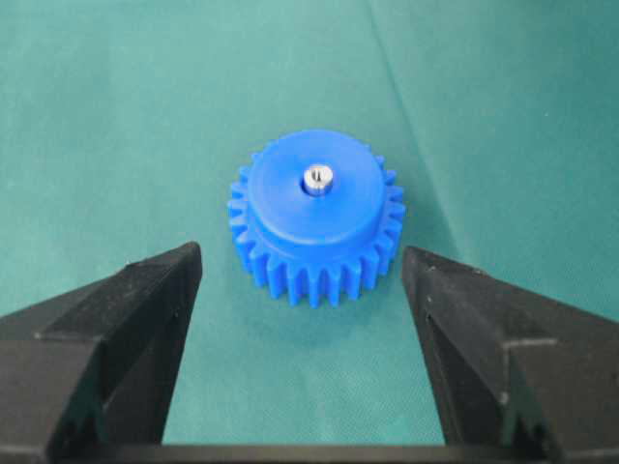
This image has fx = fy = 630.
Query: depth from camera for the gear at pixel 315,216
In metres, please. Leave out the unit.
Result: 0.259
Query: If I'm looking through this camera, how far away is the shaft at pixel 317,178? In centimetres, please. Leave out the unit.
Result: 26.7
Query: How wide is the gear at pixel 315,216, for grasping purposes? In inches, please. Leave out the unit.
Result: 3.1
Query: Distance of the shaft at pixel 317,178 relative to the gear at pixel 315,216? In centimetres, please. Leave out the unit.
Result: 1.8
